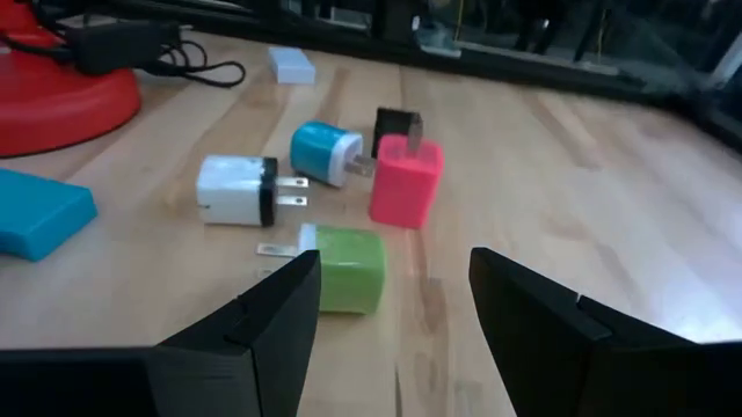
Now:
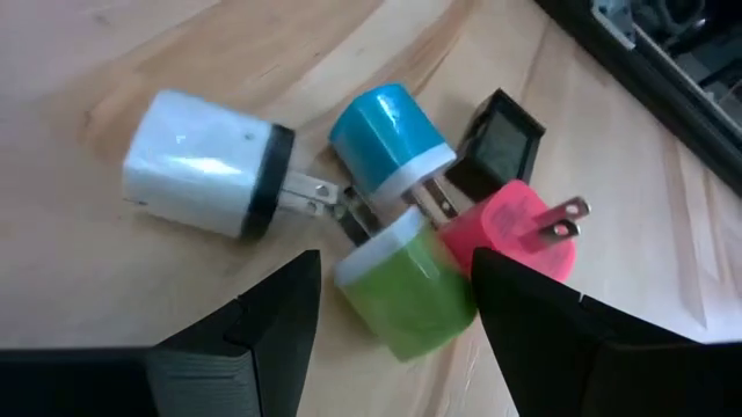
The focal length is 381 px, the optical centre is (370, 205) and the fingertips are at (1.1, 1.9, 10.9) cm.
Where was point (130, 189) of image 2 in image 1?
[201, 198]
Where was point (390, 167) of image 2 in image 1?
[327, 154]
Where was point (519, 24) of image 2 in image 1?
[381, 77]
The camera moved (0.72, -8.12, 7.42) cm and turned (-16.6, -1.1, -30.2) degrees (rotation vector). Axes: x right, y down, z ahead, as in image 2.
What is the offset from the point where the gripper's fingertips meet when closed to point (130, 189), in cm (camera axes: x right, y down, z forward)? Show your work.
In image 1: (201, 198)
Lens distortion: small
Corrected for the turn = (201, 198) rotated by (16.6, 1.1, 30.2) degrees = (254, -2)
Disparity in y = -2 - 189 = -191 px
Pixels from centre = -2 - 205 = -207 px
Depth = (focal length · move down - pixels from centre · move ahead) / disparity = (381 · (-8.12) - (-207) · 7.42) / (-191) = (-3093.72 - (-1535.94)) / (-191) = -1557.78 / (-191) = 8.2 cm
Right of the camera = (x - centre x) · depth / focal length = (130 - 370) · 8.2 / 381 = -5.2 cm
Down from the camera = (y - centre y) · depth / focal length = (189 - 205) · 8.2 / 381 = -0.3 cm
Offset = (right, down, depth) - fingertips = (-5.2, -0.3, 8.2) - (1.1, 1.9, 10.9) = (-6.3, -2.2, -2.7) cm
If I closed now, would that point be between the fingertips? no
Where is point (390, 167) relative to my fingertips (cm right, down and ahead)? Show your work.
In image 1: (327, 154)
Lens distortion: small
Corrected for the turn = (327, 154) rotated by (16.6, 1.1, 30.2) degrees = (395, 24)
Disparity in y = 24 - 167 = -143 px
Pixels from centre = 24 - 205 = -181 px
Depth = (focal length · move down - pixels from centre · move ahead) / disparity = (381 · (-8.12) - (-181) · 7.42) / (-143) = (-3093.72 - (-1343.02)) / (-143) = -1750.7 / (-143) = 12.2 cm
Right of the camera = (x - centre x) · depth / focal length = (390 - 370) · 12.2 / 381 = 0.6 cm
Down from the camera = (y - centre y) · depth / focal length = (167 - 205) · 12.2 / 381 = -1.2 cm
Offset = (right, down, depth) - fingertips = (0.6, -1.2, 12.2) - (1.1, 1.9, 10.9) = (-0.5, -3.1, 1.3) cm
If I closed now, would that point be between the fingertips? no
